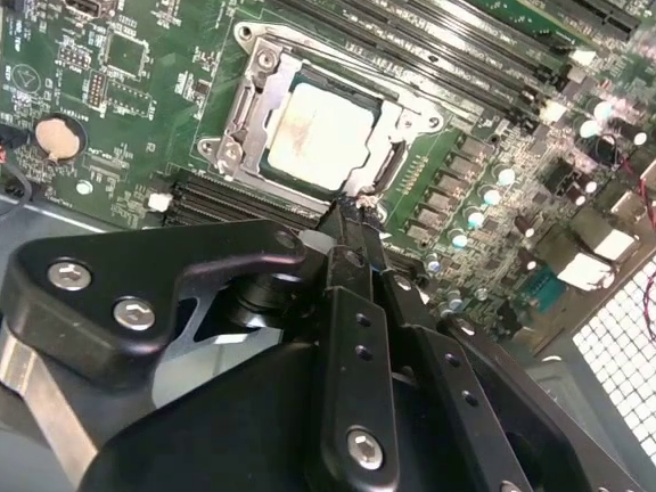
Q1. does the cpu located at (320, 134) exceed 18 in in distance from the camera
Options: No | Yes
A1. No

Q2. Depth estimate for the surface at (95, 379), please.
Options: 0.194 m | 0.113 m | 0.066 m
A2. 0.066 m

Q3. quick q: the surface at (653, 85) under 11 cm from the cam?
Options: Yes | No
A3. No

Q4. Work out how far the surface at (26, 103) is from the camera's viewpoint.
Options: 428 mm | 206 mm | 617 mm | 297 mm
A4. 206 mm

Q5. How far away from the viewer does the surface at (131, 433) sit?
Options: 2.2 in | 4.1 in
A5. 2.2 in

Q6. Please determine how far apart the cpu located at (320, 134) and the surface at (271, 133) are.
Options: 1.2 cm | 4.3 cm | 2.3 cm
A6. 2.3 cm

